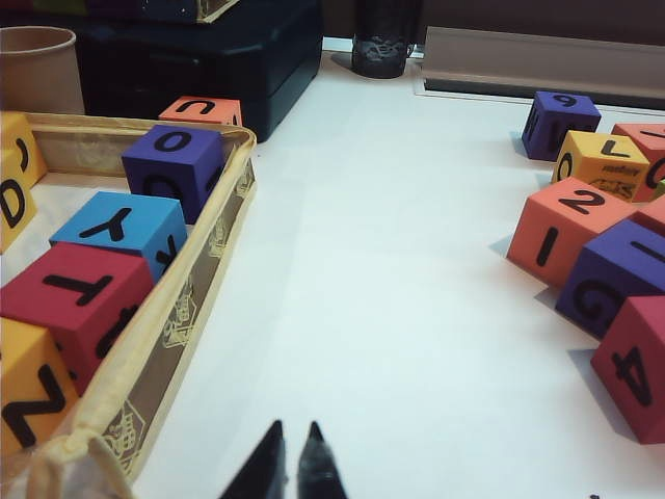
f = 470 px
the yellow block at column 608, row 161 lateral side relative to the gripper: right
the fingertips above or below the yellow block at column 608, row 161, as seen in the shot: below
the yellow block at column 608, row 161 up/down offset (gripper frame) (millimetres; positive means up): -36
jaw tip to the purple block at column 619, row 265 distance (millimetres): 229
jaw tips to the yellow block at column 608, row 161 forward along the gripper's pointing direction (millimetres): 285
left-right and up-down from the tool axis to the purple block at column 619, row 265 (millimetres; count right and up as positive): [158, -52]
